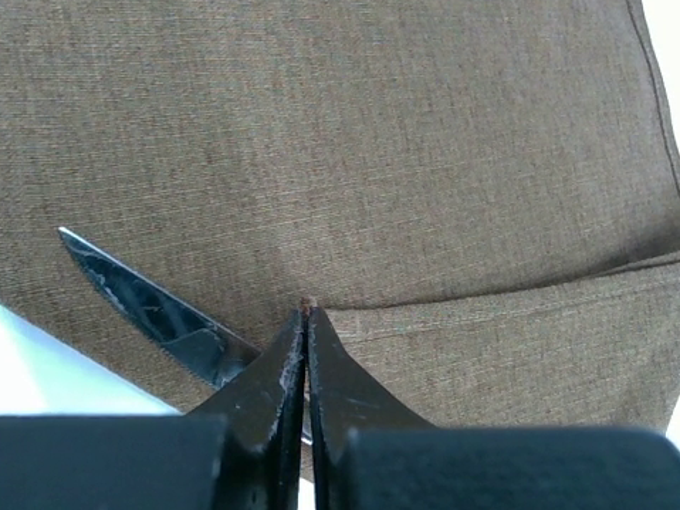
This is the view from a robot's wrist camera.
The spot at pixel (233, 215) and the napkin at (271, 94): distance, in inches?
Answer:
1.8
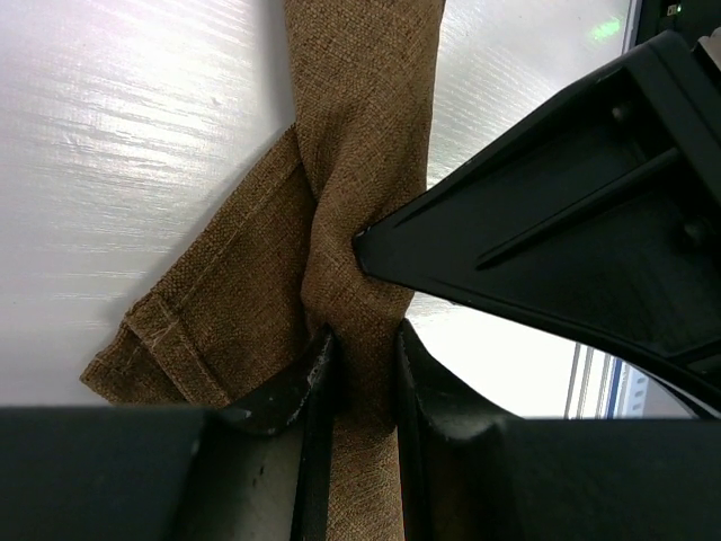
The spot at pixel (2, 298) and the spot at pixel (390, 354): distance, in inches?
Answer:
3.8
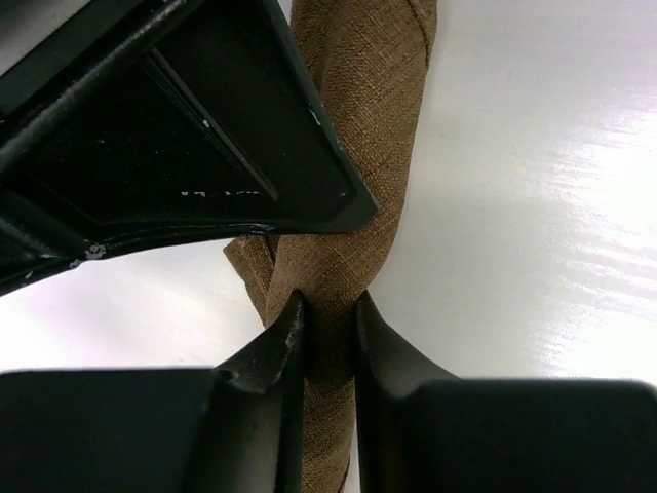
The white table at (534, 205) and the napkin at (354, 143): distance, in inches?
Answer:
2.4
